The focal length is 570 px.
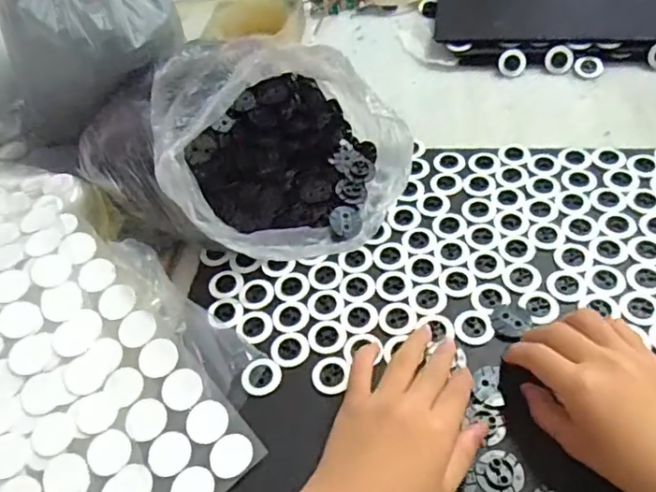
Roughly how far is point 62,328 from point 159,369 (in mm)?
81

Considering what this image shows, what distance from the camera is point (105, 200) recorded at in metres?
0.490

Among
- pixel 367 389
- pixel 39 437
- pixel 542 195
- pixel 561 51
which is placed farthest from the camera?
pixel 561 51

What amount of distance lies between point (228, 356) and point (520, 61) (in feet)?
1.466

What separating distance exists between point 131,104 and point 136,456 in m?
0.289

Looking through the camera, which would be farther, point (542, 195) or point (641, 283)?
point (542, 195)

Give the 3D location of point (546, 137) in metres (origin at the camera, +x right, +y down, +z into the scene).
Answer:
(0.213, -0.106, 0.562)

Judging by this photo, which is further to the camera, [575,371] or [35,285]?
[35,285]

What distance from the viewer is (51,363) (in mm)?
409

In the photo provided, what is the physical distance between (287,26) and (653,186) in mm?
447

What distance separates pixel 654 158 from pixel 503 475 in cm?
32.3

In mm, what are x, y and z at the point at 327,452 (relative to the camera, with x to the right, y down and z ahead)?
(-1, 120, 335)

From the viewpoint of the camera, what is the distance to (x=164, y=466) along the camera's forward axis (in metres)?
0.377

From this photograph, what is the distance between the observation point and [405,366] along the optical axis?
0.365 meters

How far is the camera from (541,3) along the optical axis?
669 mm

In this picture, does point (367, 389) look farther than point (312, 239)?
No

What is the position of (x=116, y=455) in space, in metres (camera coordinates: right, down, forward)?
(-0.141, 0.140, 0.384)

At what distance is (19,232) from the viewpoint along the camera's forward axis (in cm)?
46.5

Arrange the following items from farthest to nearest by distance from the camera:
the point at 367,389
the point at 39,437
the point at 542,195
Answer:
the point at 542,195, the point at 39,437, the point at 367,389

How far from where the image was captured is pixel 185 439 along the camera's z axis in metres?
0.385

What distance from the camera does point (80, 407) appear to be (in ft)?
1.324

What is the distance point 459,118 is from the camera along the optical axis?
59.5 centimetres

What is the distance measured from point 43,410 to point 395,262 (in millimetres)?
280
